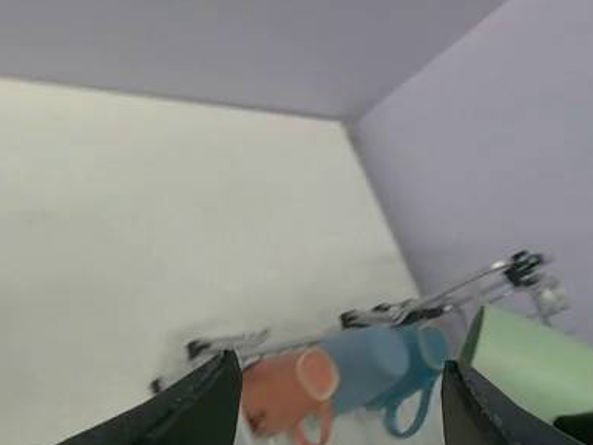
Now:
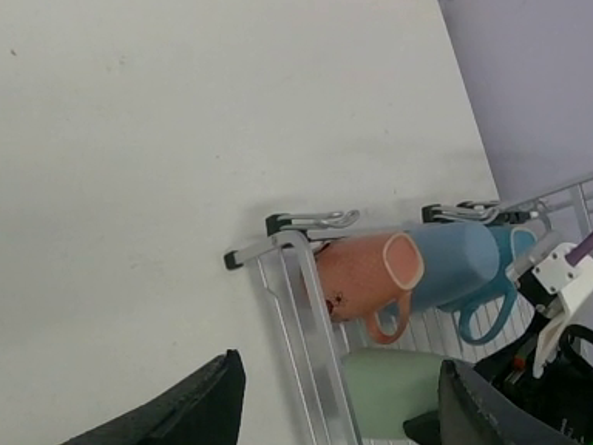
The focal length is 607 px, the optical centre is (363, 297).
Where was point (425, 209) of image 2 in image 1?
[343, 316]
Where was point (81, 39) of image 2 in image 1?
[1, 200]
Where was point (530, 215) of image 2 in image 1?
[443, 309]
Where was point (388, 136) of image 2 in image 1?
[304, 252]
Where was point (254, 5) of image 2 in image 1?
[166, 150]
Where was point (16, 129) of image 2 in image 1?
out of view
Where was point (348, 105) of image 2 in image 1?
[262, 228]
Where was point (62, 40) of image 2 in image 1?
out of view
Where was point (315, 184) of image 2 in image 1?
[236, 305]
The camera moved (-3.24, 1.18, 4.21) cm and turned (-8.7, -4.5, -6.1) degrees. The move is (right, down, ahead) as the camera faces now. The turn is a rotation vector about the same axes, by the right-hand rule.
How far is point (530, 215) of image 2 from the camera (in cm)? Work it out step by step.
Same point in image 1: (443, 309)
Lens distortion: small
Without the rotation = (443, 309) rotated by (8.7, 4.5, 6.1) degrees = (496, 227)
Shift in x = 496 − 530 = -34 px
Pixels from centre = 496 − 363 = 133 px
Depth = (focal length × move right − pixels from centre × move ahead) / shift = (607 × (-3.24) − 133 × 4.21) / (-34) = (-1966.68 − 559.93) / (-34) = -2526.61 / (-34) = 74.3 cm
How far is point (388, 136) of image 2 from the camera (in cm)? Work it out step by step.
Same point in image 1: (304, 252)
Lens distortion: small
Without the rotation = (304, 252) rotated by (8.7, 4.5, 6.1) degrees = (361, 154)
Shift in x = 361 − 388 = -27 px
Pixels from centre = 361 − 363 = -2 px
Depth = (focal length × move right − pixels from centre × move ahead) / shift = (607 × (-3.24) − (-2) × 4.21) / (-27) = (-1966.68 − (-8.42)) / (-27) = -1958.26 / (-27) = 72.5 cm
